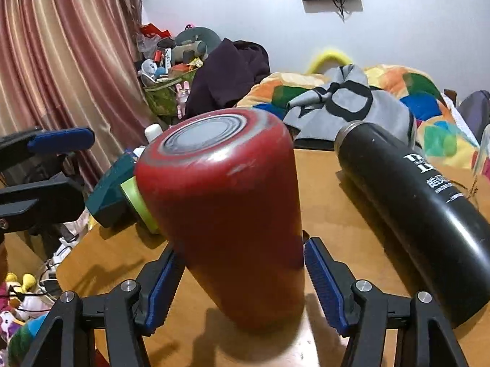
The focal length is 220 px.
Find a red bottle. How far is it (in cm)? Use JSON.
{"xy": [217, 180], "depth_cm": 6.1}
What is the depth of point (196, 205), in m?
0.063
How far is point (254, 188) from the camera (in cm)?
6.5
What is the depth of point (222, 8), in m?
1.419
